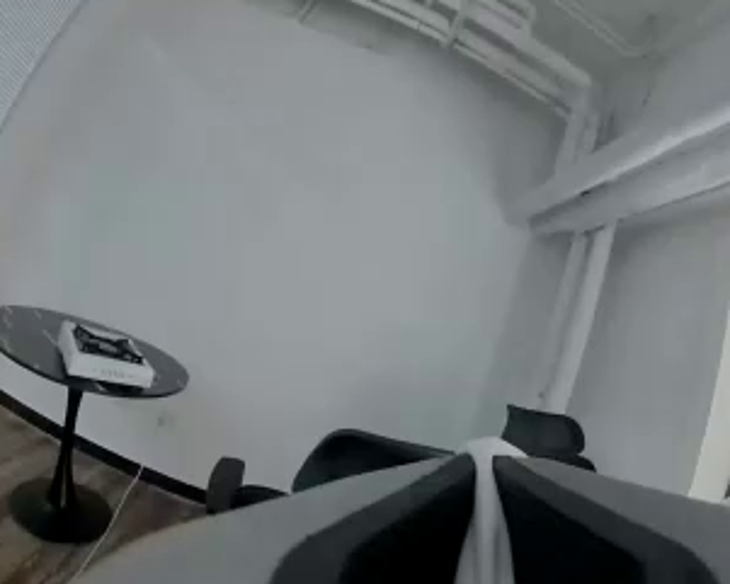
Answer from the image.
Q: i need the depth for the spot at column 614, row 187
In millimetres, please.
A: About 1329 millimetres.
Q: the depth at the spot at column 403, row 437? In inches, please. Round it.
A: Close to 76 inches.
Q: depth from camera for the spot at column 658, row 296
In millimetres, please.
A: Maybe 1261 millimetres.
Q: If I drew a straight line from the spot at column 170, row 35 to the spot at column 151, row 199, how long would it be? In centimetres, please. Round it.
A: roughly 103 centimetres
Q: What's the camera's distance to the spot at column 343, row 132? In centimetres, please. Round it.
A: 199 centimetres from the camera.
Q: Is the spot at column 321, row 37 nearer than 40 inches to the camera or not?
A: no
